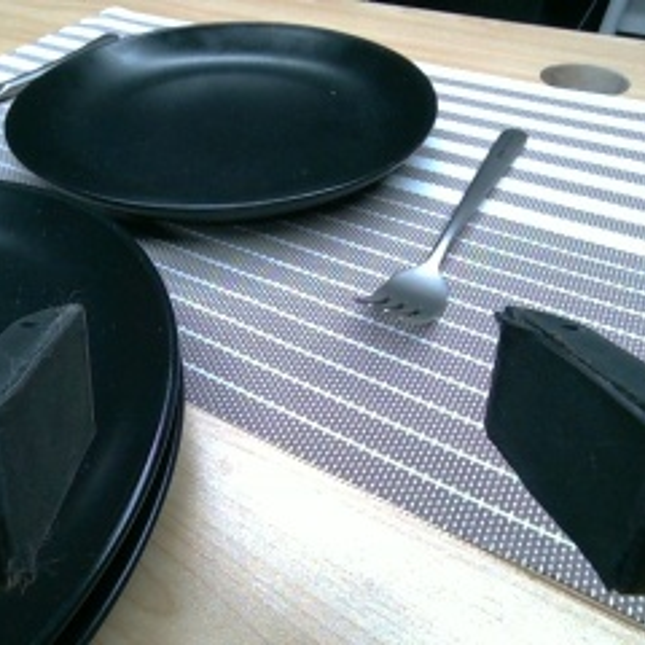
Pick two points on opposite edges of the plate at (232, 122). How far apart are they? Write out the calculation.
Physical size ~ 20.2 cm
Edge pixels: (6, 123), (431, 123)
Apparent size = 431 - 6 = 425 px
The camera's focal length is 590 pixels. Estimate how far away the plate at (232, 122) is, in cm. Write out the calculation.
Depth = focal length * physical size / apparent size = 590 * 20.2 / 425 = 28.0 cm
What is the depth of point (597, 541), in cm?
7.6
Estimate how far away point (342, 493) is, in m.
0.165
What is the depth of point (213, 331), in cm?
21.2
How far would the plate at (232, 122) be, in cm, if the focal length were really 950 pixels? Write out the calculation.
Depth = focal length * physical size / apparent size = 950 * 20.2 / 425 = 45.2 cm
